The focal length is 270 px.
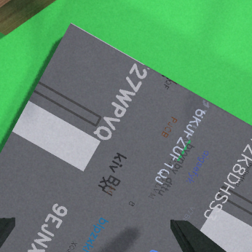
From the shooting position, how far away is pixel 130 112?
17.2cm

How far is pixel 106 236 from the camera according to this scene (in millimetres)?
180

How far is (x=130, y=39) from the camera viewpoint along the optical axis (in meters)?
0.18

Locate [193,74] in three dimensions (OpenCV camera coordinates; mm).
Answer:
(45, -35, 190)

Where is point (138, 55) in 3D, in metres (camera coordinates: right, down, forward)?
(0.008, -0.048, 0.186)

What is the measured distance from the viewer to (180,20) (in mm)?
185

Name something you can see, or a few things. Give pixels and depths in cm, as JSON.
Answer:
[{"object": "book", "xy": [143, 172], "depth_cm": 17.7}]

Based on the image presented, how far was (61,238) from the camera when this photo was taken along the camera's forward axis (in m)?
0.18

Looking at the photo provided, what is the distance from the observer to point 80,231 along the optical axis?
0.18 meters

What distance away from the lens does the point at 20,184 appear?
172mm

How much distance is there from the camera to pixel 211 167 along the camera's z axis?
0.18 m

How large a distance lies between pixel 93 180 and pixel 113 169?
1.5 centimetres
